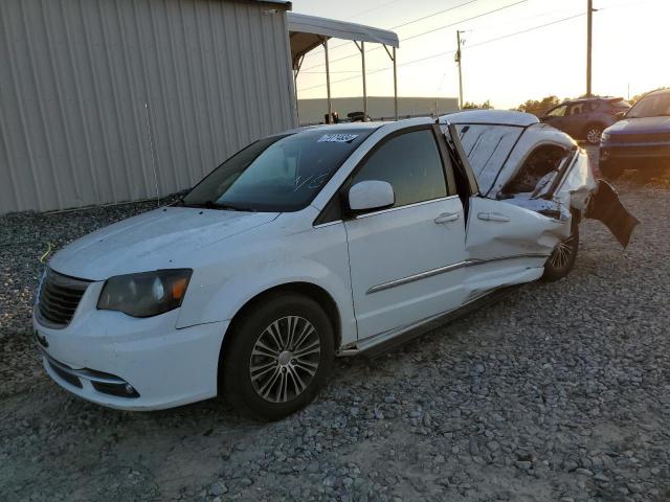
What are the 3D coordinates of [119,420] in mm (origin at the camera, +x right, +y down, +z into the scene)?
(-1276, 1009, 3199)

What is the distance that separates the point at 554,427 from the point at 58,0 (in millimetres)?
9253

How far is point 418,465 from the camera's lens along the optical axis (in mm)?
2670

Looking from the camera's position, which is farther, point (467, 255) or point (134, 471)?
point (467, 255)

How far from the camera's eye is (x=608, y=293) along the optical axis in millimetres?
5043

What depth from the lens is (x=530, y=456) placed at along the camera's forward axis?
8.84 ft

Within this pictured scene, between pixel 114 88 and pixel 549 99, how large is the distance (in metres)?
47.3

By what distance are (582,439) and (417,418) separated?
2.84ft

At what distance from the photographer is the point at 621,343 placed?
3951mm

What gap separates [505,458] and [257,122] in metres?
9.30

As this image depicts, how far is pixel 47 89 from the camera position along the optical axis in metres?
8.61

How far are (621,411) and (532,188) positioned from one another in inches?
115

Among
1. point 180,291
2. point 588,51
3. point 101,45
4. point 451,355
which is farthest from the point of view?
point 588,51

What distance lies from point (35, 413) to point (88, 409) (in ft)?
1.08

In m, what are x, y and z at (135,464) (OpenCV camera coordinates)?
(-1.03, 1.10, 2.78)

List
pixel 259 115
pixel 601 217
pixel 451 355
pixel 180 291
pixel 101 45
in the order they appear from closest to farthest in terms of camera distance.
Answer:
pixel 180 291 → pixel 451 355 → pixel 601 217 → pixel 101 45 → pixel 259 115

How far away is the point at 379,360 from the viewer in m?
3.90

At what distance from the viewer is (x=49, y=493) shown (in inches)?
101

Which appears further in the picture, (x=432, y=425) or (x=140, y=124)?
(x=140, y=124)

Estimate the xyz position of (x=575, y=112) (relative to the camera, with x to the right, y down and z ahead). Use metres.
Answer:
(8.20, -4.73, 18.41)

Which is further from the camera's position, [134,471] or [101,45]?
[101,45]

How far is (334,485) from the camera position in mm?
2547

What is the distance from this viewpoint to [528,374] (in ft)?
11.7
